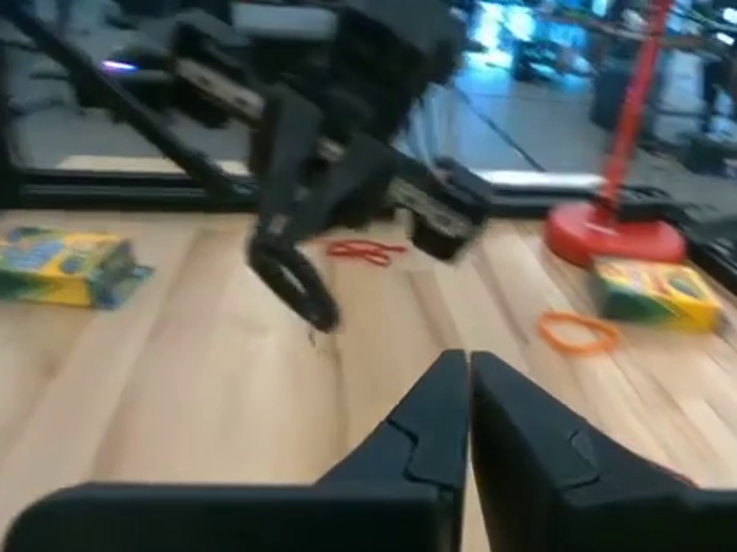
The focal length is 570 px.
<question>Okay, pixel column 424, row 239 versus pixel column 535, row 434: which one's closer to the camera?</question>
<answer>pixel column 535, row 434</answer>
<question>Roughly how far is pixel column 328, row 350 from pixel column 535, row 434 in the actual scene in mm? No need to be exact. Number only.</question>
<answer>354</answer>
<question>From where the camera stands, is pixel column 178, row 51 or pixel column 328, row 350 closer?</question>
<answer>pixel column 178, row 51</answer>
